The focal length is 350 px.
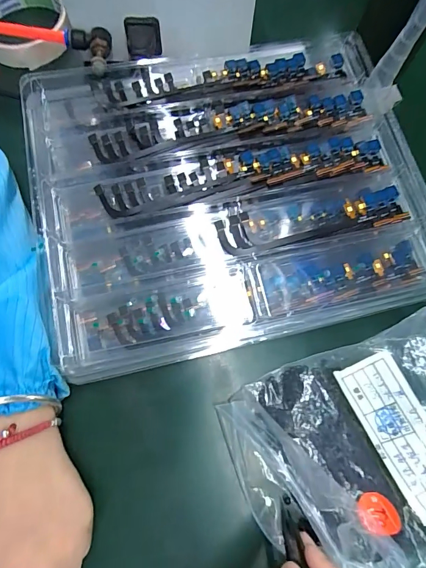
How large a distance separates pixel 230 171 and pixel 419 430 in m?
0.20

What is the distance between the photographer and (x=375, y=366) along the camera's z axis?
21.7 centimetres

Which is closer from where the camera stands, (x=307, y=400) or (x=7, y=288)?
(x=7, y=288)

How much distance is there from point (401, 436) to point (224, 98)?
256 millimetres

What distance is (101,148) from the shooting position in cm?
25.5

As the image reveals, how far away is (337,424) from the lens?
0.23 metres

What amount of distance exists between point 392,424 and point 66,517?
19.2 cm

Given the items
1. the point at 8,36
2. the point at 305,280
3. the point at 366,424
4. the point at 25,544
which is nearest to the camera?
the point at 25,544

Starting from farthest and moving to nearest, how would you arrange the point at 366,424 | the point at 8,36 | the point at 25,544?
the point at 8,36
the point at 366,424
the point at 25,544

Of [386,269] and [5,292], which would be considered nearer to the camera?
[5,292]

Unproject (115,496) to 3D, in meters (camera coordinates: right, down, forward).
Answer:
(-0.063, 0.136, 0.231)

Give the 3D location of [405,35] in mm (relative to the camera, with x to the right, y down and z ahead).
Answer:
(133, -173, 241)

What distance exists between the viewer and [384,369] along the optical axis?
0.21 m

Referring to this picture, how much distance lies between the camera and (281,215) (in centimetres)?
25.4

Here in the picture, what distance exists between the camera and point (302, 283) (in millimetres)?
245

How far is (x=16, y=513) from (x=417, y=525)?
224mm

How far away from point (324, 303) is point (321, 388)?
2.24 inches

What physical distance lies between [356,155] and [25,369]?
0.854 ft

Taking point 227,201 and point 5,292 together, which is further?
point 227,201

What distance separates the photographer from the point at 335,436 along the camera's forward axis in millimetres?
230

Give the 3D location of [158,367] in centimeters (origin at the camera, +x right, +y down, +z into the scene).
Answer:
(-3.9, 5.9, 25.3)

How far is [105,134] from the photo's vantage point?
257 mm

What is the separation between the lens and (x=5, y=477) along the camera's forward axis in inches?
7.64
